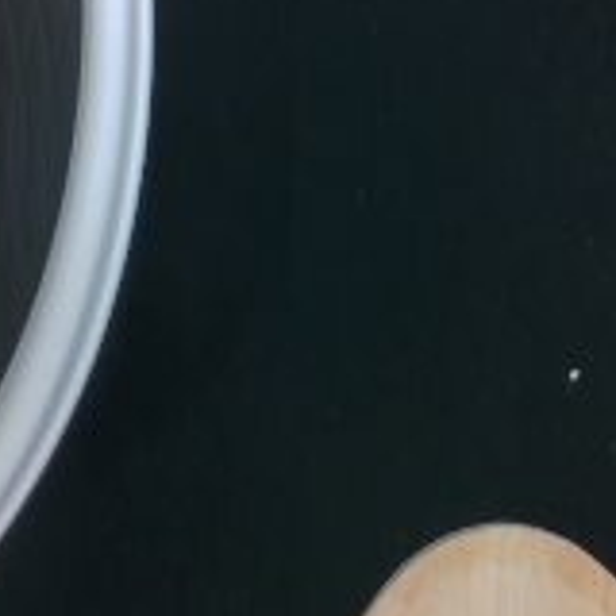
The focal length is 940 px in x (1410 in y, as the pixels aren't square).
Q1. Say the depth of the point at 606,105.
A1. 0.319 m

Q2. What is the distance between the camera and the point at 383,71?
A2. 0.321 m

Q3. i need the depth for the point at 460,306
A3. 0.319 m

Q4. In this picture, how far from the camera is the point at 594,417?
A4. 0.317 m

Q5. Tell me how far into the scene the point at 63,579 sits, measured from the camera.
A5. 0.322 m

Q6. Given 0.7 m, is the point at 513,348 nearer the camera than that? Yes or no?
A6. yes

